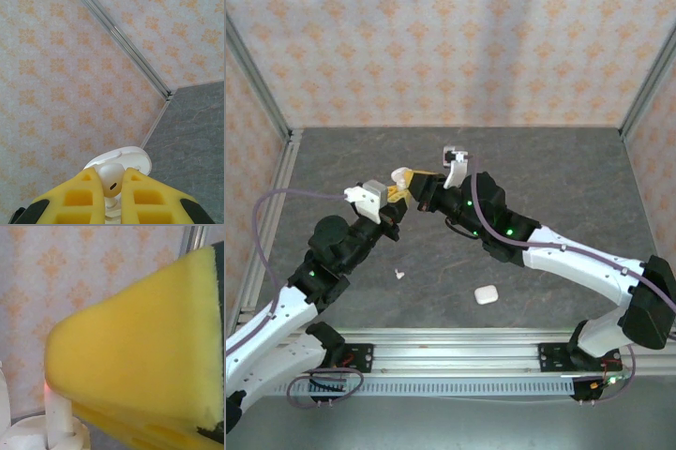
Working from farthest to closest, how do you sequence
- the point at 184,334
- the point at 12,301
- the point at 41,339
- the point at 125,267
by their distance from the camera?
the point at 125,267
the point at 41,339
the point at 12,301
the point at 184,334

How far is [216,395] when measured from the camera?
67mm

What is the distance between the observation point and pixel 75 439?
3.17 inches

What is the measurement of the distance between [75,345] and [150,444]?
35 millimetres

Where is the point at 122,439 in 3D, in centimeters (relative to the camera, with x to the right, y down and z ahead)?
(0.3, 2.7, 10.6)

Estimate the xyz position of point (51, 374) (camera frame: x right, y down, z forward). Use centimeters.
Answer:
(-1.3, 0.8, 8.4)

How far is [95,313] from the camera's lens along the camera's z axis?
84mm

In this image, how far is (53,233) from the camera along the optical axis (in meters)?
0.669

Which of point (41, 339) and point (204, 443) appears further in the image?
point (41, 339)

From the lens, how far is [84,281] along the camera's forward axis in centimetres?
74.8

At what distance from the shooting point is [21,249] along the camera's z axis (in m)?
0.636

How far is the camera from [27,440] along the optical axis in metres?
0.082

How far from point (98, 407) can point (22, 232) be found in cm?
59.4

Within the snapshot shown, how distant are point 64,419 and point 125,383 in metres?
0.017

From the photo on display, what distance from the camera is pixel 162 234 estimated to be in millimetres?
849

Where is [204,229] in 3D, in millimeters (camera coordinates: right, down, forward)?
(183, -219, 873)

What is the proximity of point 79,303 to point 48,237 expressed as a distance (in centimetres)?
14.4

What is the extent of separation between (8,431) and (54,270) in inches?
24.75

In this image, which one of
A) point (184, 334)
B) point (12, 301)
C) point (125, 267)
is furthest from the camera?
point (125, 267)

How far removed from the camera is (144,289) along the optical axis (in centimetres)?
8.0

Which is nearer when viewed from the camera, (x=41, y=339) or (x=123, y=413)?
(x=123, y=413)

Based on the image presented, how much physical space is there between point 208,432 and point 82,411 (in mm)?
38

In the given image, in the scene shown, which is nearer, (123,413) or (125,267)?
(123,413)
